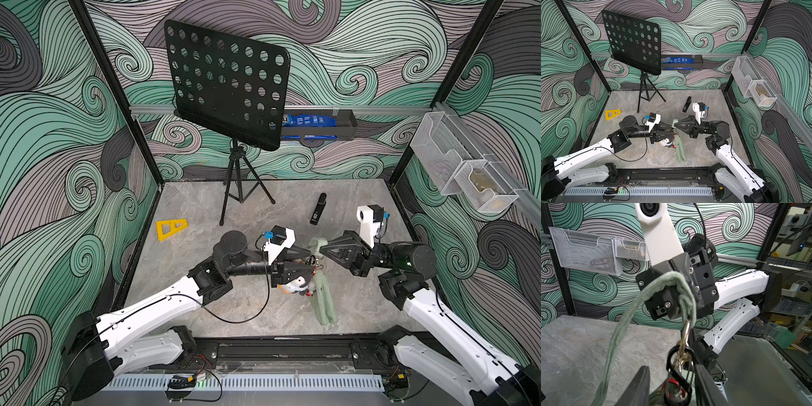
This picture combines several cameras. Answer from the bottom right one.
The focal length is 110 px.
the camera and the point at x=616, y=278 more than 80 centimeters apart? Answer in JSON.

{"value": false}

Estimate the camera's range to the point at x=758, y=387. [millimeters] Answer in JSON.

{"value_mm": 461}

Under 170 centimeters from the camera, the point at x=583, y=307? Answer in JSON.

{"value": true}

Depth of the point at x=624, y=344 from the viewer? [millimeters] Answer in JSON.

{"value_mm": 538}

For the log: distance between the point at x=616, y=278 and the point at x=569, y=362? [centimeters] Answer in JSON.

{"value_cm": 42}

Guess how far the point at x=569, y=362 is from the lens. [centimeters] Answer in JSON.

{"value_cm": 42}

